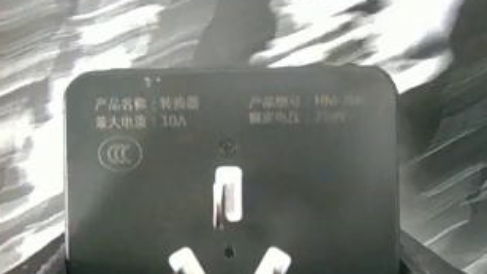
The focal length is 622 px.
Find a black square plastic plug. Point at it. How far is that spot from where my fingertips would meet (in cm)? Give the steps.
Where the fingertips would meet: pixel (235, 231), depth ≈ 14.9 cm
Black square plastic plug: pixel (234, 160), depth ≈ 10.9 cm
Ahead = object depth - fingertip depth = 10.9 - 14.9 = -4.0 cm
Right of the fingertips ≈ 0.0 cm
Down from the fingertips ≈ -1.8 cm
Total distance = √(ahead² + right² + down²) = √((-4.0)² + 0.0² + (-1.8)²) = 4.4 cm
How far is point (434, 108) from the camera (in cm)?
22.4
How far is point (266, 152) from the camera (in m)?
0.109
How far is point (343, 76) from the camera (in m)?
0.111
